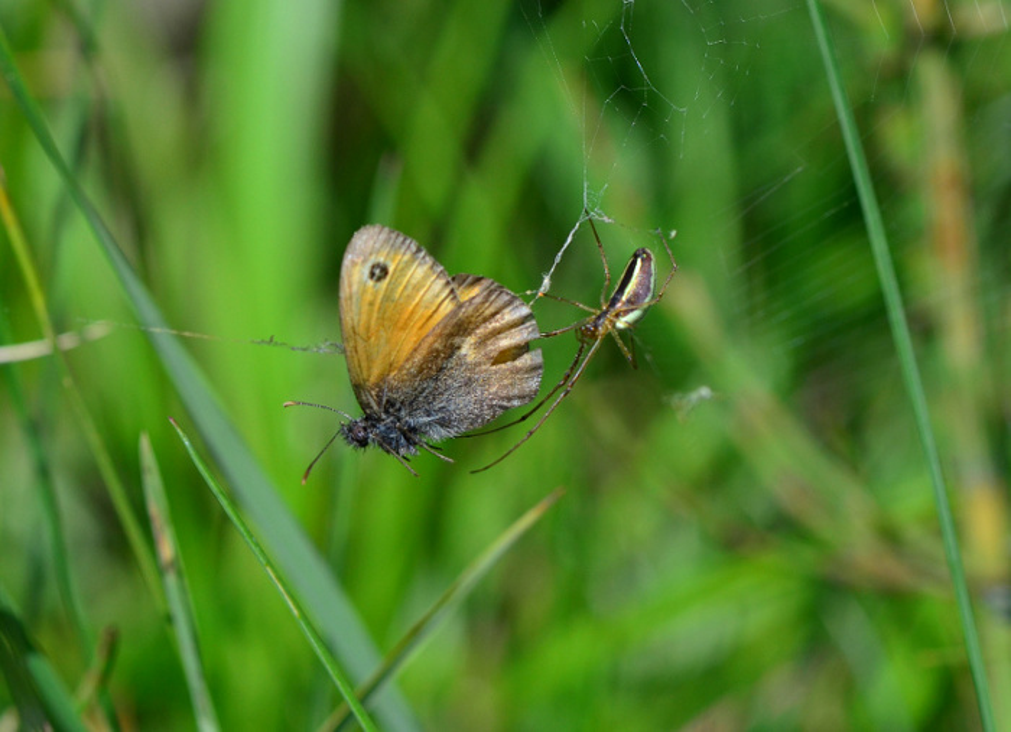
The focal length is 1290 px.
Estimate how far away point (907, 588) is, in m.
0.14
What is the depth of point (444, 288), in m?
0.11
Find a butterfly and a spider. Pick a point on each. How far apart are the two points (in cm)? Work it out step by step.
Butterfly: at (426, 347), depth ≈ 11.1 cm
Spider: at (598, 327), depth ≈ 11.5 cm
Gap across the image ≈ 1.5 cm
Depth gap = 11.5 - 11.1 = 0.4 cm
Total distance = √(gap across the image² + depth gap²) = √(1.5² + 0.4²) = 1.6 cm
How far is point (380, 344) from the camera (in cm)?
11.0
